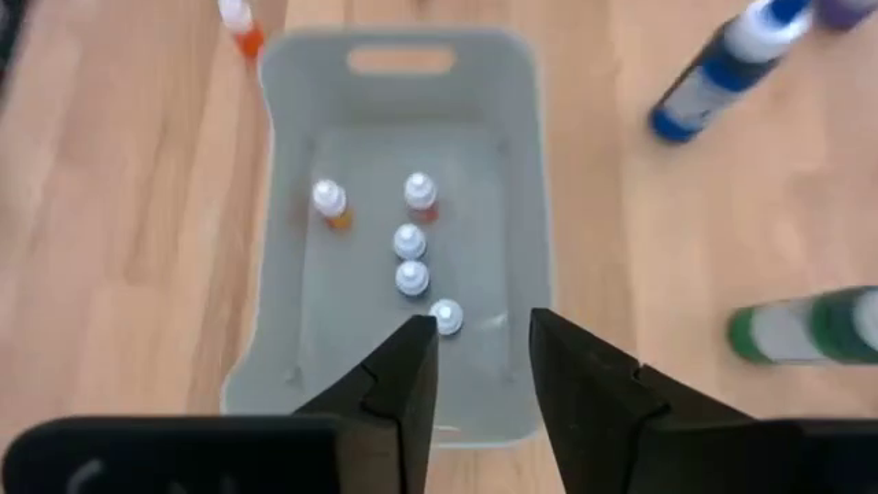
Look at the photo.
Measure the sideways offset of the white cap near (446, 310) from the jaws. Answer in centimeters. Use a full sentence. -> With respect to the gripper tips, the lateral displacement of the white cap near (446, 310) is 0.8 cm left.
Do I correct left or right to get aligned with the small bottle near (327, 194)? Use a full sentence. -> Horizontally, the small bottle near (327, 194) is offset from the gripper to the left.
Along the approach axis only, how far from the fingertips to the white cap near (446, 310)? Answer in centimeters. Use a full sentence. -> The approach depth from the fingertips to the white cap near (446, 310) is about 12.3 cm.
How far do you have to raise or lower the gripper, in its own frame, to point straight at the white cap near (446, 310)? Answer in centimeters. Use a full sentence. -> The up/down move of the end effector in its own frame that lines it up with the white cap near (446, 310) is 6.3 cm down.
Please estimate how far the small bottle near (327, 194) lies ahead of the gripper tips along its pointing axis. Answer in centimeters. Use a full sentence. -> Measured along the approach axis, the fingertips are short of the small bottle near (327, 194) by 14.3 cm.
